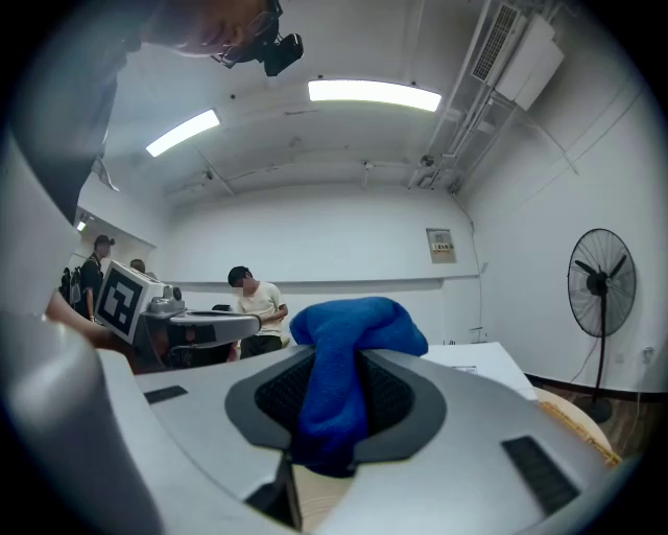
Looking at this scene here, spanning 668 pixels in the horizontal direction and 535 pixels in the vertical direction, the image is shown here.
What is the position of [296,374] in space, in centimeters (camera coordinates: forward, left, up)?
(7.9, 2.3, -6.1)

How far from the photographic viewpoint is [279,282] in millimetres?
2088

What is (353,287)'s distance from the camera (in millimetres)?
2081

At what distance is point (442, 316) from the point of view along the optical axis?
192.1 cm

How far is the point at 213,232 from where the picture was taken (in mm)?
2276

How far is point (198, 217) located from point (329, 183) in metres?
2.550

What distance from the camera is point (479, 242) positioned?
76.20 inches

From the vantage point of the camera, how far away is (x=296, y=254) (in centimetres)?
212.5

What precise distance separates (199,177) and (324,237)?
2.373 meters

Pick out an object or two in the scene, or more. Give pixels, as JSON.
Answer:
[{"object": "cloth", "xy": [350, 335]}]

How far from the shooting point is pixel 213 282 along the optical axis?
2107 millimetres

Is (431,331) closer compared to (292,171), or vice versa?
(431,331)

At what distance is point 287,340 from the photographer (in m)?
1.937

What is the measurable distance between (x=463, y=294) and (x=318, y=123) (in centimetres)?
305.9

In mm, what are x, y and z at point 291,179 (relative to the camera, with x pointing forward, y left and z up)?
(2308, 726, 1433)

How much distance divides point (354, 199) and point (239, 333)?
2463 mm
